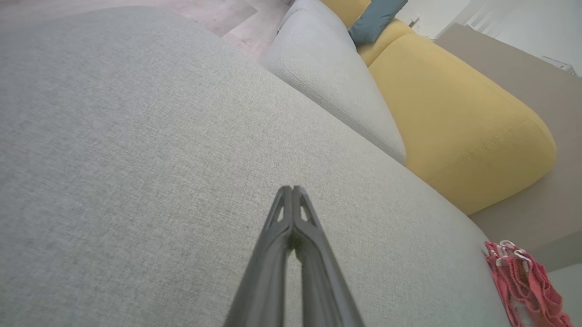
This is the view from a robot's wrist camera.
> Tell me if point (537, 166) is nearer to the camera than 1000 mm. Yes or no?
Yes
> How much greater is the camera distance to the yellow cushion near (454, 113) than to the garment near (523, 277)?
From the camera, the yellow cushion near (454, 113) is more distant than the garment near (523, 277) by 355 mm.
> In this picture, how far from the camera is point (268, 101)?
From the viewpoint of this photo, point (268, 101) is 325 mm away.
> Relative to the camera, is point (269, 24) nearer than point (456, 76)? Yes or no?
No
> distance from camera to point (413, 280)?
In camera coordinates, point (413, 280) has a depth of 273 mm.
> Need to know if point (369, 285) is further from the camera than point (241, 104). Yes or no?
No
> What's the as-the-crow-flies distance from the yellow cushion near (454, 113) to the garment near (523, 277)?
A string stretched from the yellow cushion near (454, 113) to the garment near (523, 277) would measure 552 mm.
